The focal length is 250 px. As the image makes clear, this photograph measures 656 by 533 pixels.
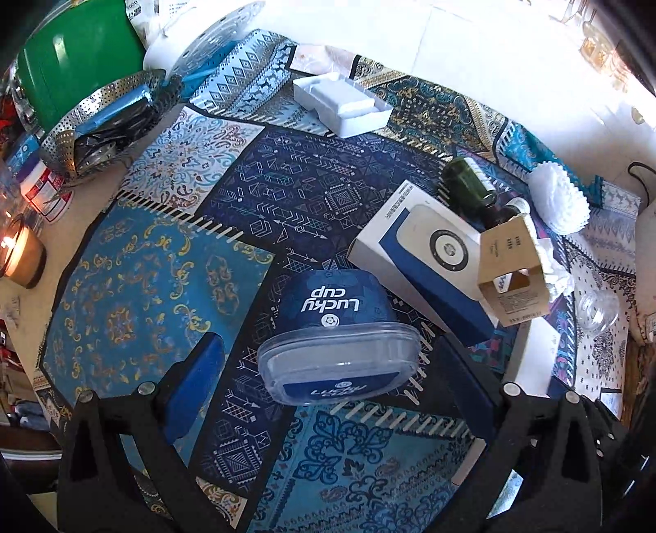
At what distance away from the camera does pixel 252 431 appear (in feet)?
0.402

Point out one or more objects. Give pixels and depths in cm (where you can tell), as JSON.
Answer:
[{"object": "patterned blue cloth", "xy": [135, 295], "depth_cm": 14.7}, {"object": "dark green bottle", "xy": [471, 180], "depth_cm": 19.1}, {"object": "white foam net", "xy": [559, 197]}, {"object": "small brown carton", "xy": [512, 275], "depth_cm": 11.3}, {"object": "lit candle", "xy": [20, 254]}, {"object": "white-and-navy box", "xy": [427, 262], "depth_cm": 14.6}]

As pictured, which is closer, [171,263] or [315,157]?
[171,263]

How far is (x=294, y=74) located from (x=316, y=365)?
1.207ft

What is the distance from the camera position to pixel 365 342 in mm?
90

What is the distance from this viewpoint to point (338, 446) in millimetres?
124

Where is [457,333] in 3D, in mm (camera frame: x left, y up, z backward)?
(-85, -45, -147)

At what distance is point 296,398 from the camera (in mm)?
112

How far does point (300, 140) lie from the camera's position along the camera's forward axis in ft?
0.769

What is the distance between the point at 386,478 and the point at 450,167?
258 millimetres

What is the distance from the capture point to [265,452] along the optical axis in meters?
0.117

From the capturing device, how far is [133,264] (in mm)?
156

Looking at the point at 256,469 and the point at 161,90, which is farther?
the point at 161,90

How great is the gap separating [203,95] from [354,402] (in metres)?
0.353

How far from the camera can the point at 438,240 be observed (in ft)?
0.505

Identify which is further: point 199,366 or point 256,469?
point 256,469

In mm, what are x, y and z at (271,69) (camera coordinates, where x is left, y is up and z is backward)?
(76, 259, -255)

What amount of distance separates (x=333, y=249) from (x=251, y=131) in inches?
6.54
